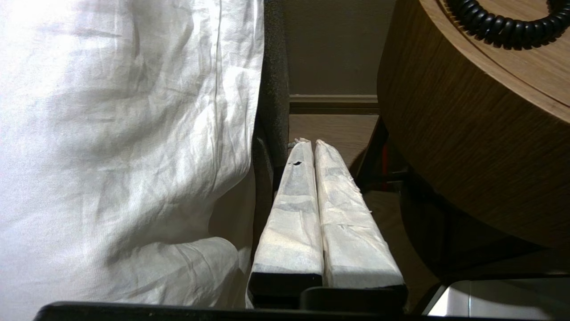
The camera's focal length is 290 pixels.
Could you estimate how far the round table at (468, 146) is from the camera?
A: 37.5 centimetres B: 18.7 centimetres C: 26.5 centimetres
C
Which one is more distant from the lens: the spot at (303, 211) or the spot at (128, 282)?
A: the spot at (128, 282) B: the spot at (303, 211)
A
Please tell me the depth of the spot at (504, 158) as seen from the camera.
A: 48.8 centimetres B: 24.0 centimetres
B
Please determine how far apart the spot at (128, 282) and the round table at (468, 146) are.
A: 116.3 centimetres B: 234.6 centimetres C: 57.7 centimetres D: 28.6 centimetres
D
Give the depth of the spot at (188, 247) relative to the camera.
A: 10.4 centimetres B: 2.6 centimetres C: 5.2 centimetres D: 21.0 centimetres
D
